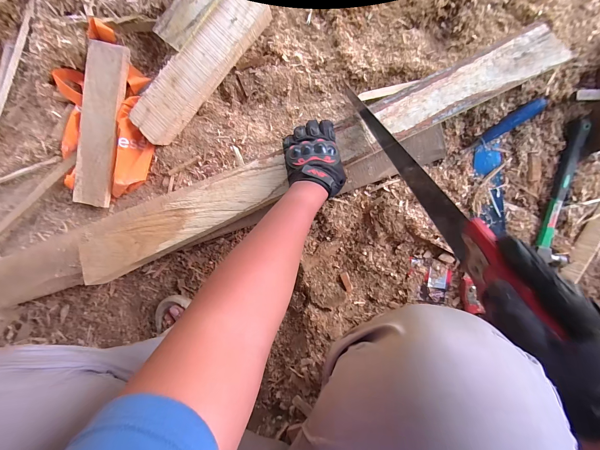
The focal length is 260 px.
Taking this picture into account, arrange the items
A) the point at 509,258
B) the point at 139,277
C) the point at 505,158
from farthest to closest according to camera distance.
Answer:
the point at 139,277, the point at 505,158, the point at 509,258

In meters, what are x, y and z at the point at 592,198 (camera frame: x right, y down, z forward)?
(0.539, -0.049, 0.476)

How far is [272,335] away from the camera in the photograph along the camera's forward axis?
0.882 feet

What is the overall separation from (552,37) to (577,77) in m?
0.08

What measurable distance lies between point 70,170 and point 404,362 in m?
0.81

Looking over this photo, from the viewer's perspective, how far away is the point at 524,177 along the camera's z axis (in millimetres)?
492

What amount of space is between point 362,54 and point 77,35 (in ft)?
2.07

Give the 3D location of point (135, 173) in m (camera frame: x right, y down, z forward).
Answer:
(-0.387, -0.122, 0.607)

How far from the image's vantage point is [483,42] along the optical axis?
480 mm

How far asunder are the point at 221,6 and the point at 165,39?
0.453ft

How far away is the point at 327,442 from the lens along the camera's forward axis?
22.1cm

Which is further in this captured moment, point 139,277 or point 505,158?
point 139,277

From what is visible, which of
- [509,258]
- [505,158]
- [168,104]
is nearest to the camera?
[509,258]

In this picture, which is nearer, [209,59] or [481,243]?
[481,243]

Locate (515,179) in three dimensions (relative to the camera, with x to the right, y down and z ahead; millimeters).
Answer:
(415, -87, 496)

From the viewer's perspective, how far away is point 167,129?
56.8 cm

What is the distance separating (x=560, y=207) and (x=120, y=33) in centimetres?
97.8

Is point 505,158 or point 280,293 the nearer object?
point 280,293

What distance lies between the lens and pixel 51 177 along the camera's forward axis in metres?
0.66

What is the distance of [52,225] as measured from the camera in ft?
2.24

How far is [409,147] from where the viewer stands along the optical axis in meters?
0.48

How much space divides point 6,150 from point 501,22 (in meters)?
1.14

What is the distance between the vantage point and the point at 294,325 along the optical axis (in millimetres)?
609
